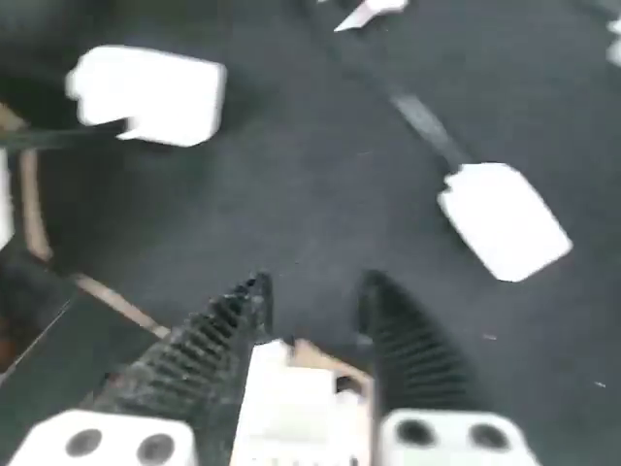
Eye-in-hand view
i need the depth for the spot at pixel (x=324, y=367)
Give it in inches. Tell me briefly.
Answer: The depth of the spot at pixel (x=324, y=367) is 9.9 in.
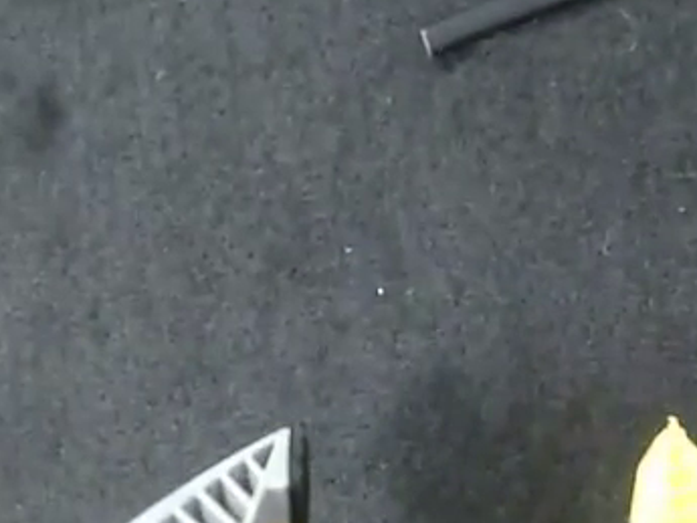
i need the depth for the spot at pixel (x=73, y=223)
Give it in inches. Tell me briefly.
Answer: The depth of the spot at pixel (x=73, y=223) is 6.8 in.
